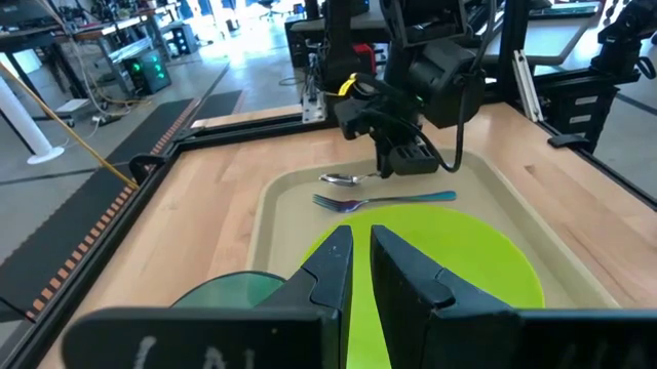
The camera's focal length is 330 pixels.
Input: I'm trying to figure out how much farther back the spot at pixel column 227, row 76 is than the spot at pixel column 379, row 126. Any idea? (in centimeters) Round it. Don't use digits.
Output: four hundred two centimetres
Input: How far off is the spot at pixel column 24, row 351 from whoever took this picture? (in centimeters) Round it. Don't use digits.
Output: thirty-five centimetres
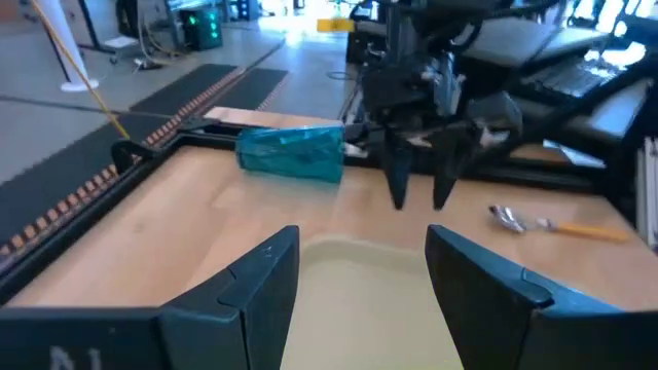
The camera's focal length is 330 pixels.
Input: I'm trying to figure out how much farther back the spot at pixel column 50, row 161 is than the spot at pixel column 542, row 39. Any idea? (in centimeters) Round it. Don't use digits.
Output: one hundred twenty-five centimetres
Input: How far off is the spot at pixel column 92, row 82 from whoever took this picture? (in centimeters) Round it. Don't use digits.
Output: three hundred ten centimetres
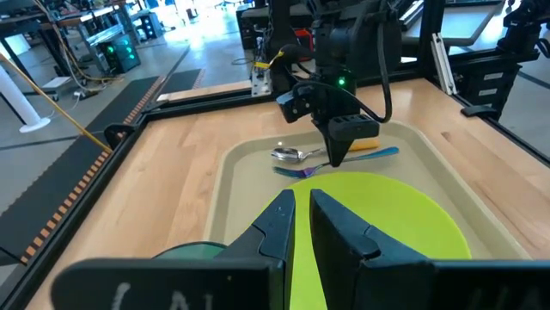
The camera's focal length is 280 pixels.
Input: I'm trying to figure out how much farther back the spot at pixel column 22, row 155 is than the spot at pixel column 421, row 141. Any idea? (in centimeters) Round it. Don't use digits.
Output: two hundred twelve centimetres
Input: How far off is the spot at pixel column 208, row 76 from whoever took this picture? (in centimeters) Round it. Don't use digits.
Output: three hundred fifty centimetres
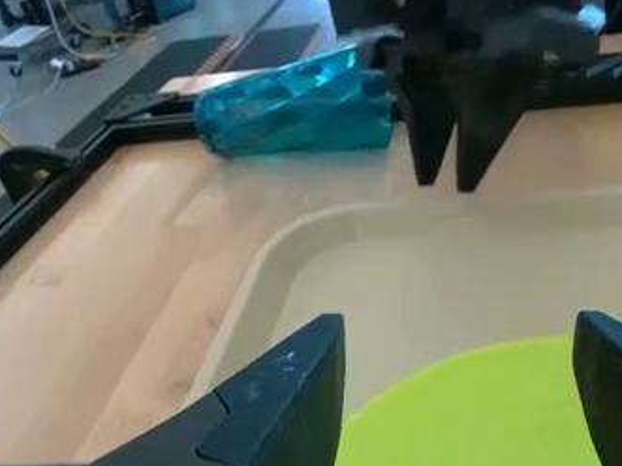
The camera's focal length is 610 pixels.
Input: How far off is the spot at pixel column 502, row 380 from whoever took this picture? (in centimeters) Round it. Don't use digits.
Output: twenty-seven centimetres
